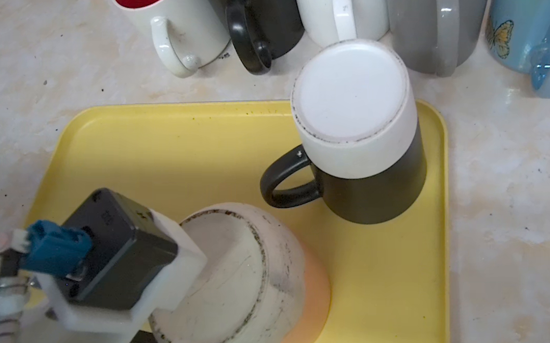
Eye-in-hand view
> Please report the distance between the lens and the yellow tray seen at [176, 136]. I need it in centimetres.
36.5
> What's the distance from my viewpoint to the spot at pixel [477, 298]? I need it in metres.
0.214
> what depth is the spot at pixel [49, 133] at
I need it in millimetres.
436
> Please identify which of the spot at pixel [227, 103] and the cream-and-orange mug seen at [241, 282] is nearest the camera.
cream-and-orange mug seen at [241, 282]
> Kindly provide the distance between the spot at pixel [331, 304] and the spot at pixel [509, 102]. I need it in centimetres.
20.7
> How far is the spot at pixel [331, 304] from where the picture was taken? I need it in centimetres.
24.7
